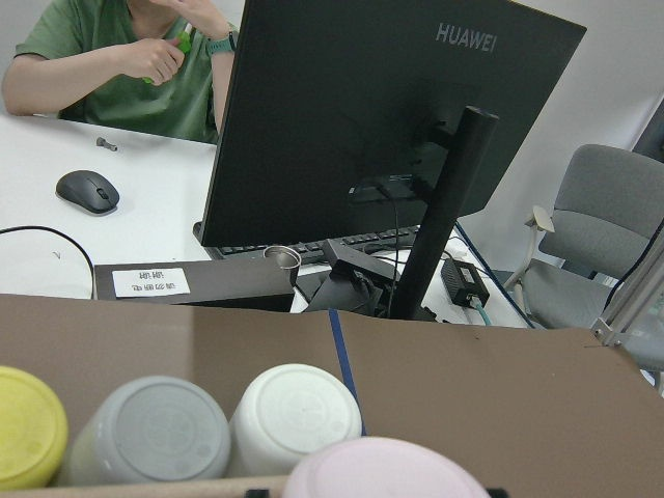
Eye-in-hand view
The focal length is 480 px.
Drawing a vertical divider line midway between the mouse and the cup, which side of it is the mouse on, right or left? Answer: Left.
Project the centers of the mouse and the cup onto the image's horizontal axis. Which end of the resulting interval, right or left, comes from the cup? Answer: Right.
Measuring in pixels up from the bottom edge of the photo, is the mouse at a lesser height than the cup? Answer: No.
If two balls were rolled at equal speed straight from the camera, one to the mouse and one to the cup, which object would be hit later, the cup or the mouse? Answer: The mouse.
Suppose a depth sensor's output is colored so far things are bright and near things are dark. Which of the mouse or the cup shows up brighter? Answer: The mouse.
